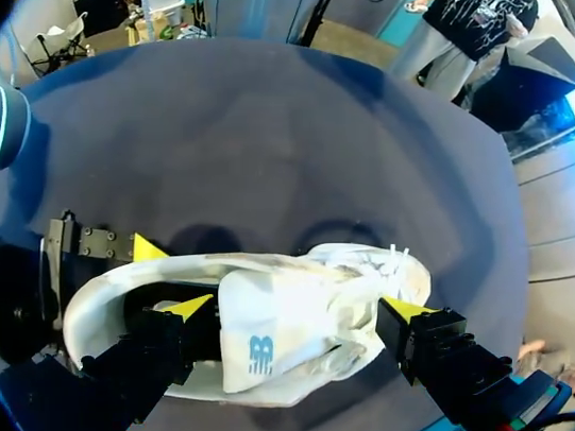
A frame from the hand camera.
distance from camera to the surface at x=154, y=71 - 8.7 in.
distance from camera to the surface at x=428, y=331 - 2.4 in.
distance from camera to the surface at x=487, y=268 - 11.2 in.
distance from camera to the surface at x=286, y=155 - 9.2 in.
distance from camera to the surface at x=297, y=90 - 10.2 in.
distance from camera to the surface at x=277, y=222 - 8.5 in.
